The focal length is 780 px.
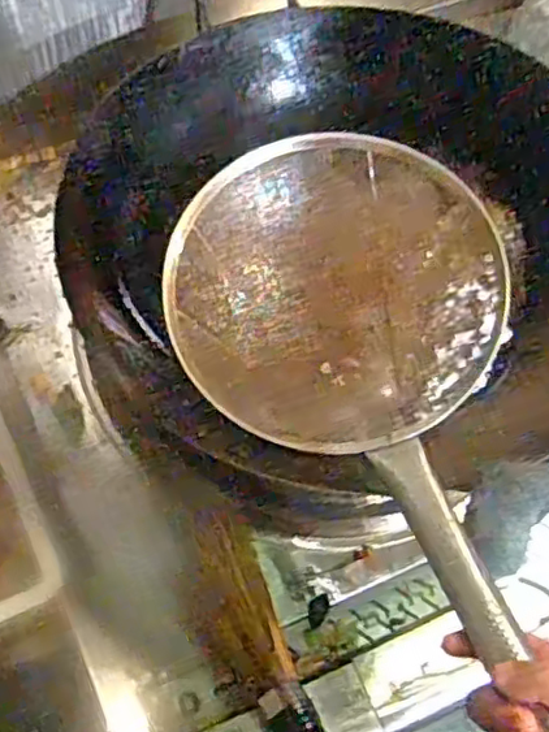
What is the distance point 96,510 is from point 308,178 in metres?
0.404

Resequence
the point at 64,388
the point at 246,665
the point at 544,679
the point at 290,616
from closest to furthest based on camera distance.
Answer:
the point at 544,679, the point at 246,665, the point at 290,616, the point at 64,388

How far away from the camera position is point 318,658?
2.418 ft

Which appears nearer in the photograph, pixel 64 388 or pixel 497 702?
pixel 497 702

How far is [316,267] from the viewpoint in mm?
710

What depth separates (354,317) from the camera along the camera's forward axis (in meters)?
0.699

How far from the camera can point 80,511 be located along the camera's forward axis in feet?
2.686

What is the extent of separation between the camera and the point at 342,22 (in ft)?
2.853

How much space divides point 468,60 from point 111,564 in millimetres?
632

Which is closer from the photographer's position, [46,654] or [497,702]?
[497,702]

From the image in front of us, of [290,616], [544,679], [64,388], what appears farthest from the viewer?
[64,388]

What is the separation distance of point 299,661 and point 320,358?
0.976 ft

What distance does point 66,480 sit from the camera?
2.714 ft

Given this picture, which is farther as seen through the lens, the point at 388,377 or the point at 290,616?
the point at 290,616

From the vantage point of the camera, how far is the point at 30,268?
91.7cm

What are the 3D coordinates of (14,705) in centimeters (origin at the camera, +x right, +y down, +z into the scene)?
(-23.0, 30.1, 64.8)

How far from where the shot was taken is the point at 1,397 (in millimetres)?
830

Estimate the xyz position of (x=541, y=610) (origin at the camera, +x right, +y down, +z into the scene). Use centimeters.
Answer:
(26.0, 23.9, 73.8)

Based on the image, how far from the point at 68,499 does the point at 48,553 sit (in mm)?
109

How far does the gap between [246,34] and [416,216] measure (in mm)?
302

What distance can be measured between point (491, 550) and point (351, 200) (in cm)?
32.9

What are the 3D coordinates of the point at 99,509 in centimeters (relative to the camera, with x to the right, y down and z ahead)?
(-19.0, 15.7, 82.4)

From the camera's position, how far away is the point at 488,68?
0.823 m
